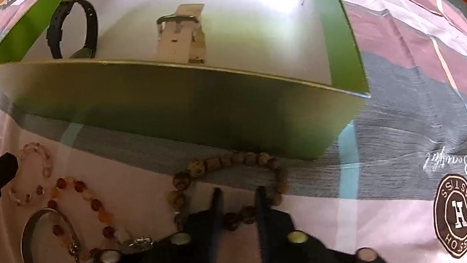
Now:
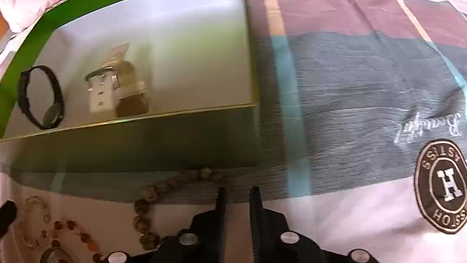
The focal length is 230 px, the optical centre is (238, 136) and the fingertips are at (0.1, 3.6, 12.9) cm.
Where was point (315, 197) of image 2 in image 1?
[359, 202]
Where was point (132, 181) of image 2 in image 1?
[173, 150]
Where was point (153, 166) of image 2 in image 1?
[199, 138]
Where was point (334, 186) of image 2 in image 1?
[376, 195]
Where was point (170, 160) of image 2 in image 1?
[222, 135]
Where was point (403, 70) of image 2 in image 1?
[435, 107]
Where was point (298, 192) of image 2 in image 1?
[347, 194]
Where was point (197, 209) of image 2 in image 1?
[248, 194]
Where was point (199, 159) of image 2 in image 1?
[256, 142]
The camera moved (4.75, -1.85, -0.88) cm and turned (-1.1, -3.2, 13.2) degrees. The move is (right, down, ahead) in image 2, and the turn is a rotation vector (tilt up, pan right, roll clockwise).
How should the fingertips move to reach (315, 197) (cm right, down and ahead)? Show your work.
Match in image 1: (359, 202)
Lens distortion: too large to triangulate
Depth ≈ 13.9 cm
Right of the camera ≈ 5.0 cm
Down from the camera ≈ 4.0 cm
Offset = (right, down, depth) - fingertips = (5.0, 4.0, 13.9) - (0.1, 3.6, 12.9) = (4.9, 0.4, 1.0) cm
Would the fingertips close on that exact spot? maybe
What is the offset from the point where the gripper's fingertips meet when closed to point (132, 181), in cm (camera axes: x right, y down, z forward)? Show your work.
Match in image 1: (173, 150)
Lens distortion: too large to triangulate
Depth ≈ 15.6 cm
Right of the camera ≈ -7.9 cm
Down from the camera ≈ 3.4 cm
Offset = (right, down, depth) - fingertips = (-7.9, 3.4, 15.6) - (0.1, 3.6, 12.9) = (-8.0, -0.2, 2.7) cm
Would the fingertips close on that exact spot? no
